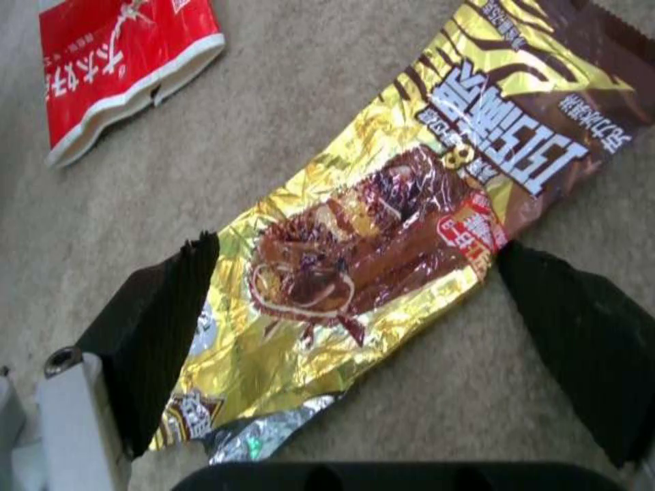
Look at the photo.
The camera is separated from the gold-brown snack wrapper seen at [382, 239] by 116 millimeters.
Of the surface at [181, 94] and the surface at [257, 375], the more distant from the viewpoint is the surface at [181, 94].
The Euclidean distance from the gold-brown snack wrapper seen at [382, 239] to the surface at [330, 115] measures 67 millimeters.
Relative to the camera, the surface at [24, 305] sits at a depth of 217 millimeters.
